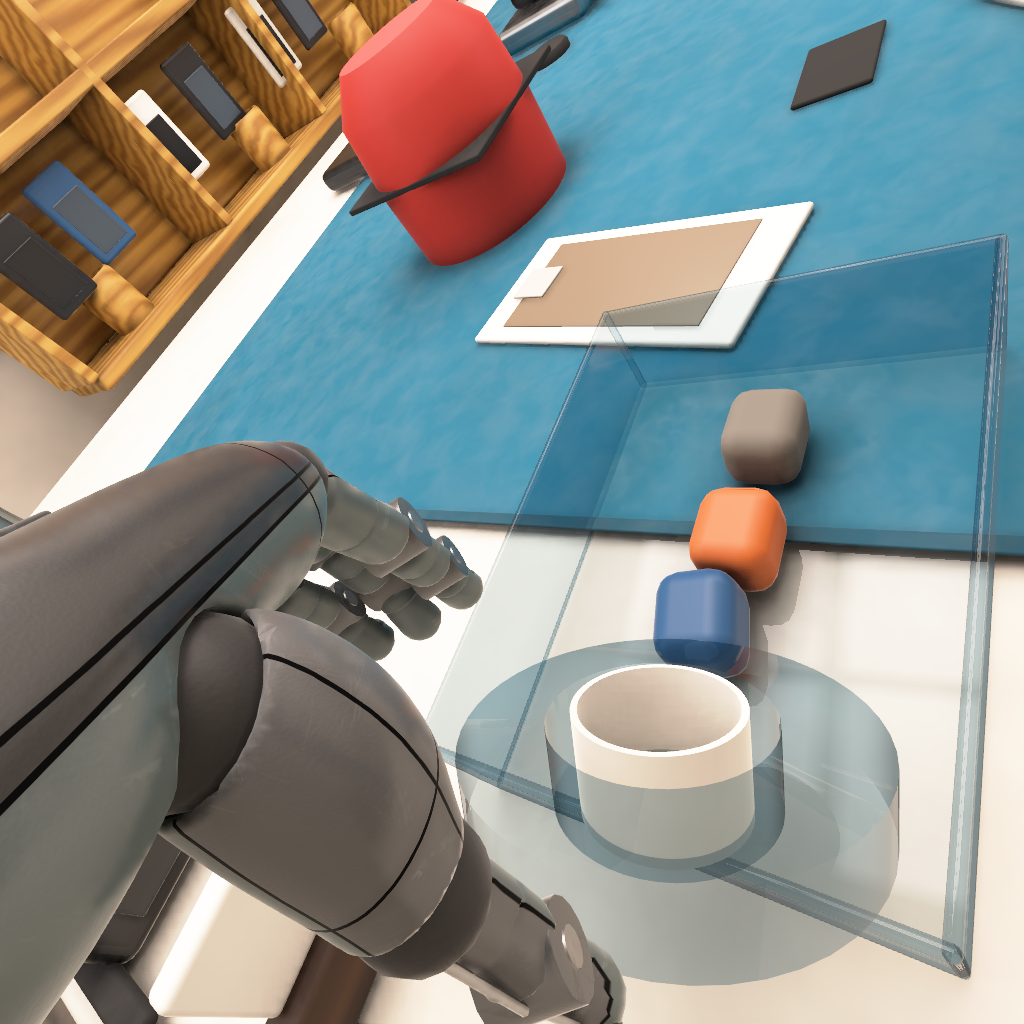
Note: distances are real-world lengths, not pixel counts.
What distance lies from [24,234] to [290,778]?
1.880 m

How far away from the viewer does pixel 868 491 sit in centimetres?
39.5

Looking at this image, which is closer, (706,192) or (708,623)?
(708,623)

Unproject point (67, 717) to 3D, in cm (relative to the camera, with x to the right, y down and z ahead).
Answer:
(-4.3, 2.0, 6.0)

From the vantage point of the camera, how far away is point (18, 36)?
4.800 ft

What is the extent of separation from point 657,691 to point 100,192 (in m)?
2.091

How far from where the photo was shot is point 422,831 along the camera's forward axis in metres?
0.095

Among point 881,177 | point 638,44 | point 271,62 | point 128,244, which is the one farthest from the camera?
point 271,62

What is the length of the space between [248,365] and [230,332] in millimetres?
289

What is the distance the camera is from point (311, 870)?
0.085 meters

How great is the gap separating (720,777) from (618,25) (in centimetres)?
136.7

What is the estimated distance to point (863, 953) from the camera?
28.2 centimetres

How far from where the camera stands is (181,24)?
186.1 cm

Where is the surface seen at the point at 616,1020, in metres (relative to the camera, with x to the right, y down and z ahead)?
(0.024, 0.115, 0.141)

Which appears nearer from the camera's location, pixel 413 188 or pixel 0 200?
pixel 413 188

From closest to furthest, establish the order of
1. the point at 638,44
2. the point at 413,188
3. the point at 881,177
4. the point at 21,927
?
the point at 21,927
the point at 881,177
the point at 413,188
the point at 638,44

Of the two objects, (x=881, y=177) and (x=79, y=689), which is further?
(x=881, y=177)

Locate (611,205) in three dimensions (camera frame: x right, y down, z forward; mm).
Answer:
(125, -386, 783)

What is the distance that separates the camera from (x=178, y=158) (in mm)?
1695

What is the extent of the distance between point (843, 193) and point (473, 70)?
481 millimetres

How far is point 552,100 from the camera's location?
1.116 metres

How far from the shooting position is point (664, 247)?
2.135 feet

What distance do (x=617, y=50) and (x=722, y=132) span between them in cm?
49.8
